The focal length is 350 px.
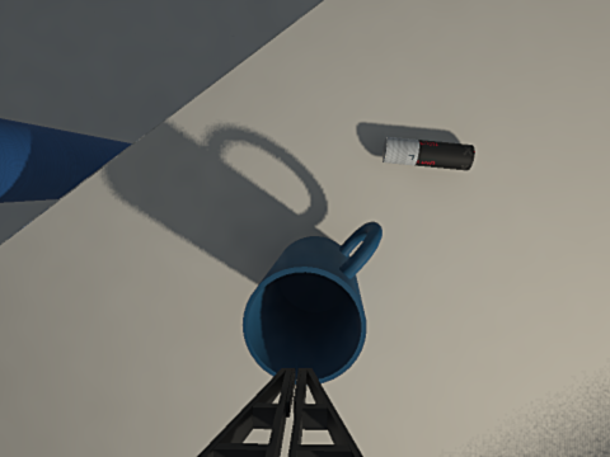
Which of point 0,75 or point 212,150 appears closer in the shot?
point 212,150

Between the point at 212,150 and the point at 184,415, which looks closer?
the point at 212,150

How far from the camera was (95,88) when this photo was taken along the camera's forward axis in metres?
1.228

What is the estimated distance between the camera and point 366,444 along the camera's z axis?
32.9 cm

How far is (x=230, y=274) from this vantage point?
1.044ft

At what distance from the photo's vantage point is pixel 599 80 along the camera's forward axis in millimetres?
269

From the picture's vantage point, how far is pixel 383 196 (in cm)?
29.7

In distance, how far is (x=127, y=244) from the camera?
323mm

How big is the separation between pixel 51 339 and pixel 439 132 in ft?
1.321

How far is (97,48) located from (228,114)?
1222mm

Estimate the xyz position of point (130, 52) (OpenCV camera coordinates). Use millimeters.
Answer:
(-586, -594, 1202)

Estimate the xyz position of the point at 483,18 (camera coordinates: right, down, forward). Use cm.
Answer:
(14.4, -16.9, 27.1)

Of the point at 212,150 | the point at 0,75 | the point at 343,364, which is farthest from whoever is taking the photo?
the point at 0,75

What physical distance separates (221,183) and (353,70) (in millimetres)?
147

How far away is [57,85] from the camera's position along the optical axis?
123.9 centimetres

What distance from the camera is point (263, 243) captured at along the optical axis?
12.26 inches

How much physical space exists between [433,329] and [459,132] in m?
0.174
